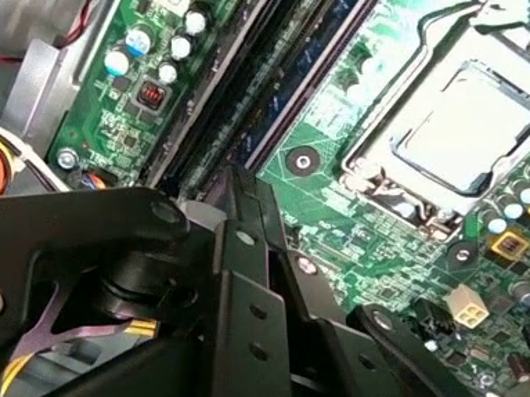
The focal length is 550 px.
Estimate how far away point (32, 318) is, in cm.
9.4
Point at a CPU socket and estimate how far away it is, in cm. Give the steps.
Location: (467, 111)
Edges: (405, 220), (519, 28)
Span in the image = sqrt((519 - 405)**2 + (220 - 28)**2) = 223 px
Real span ~ 7.2 cm
Distance from the camera = focal length * real span / span in the image = 550 * 7.2 / 223 = 17.8 cm
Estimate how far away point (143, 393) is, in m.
0.07
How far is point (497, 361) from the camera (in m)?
0.24
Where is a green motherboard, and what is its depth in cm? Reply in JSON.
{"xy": [457, 170], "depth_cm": 18.8}
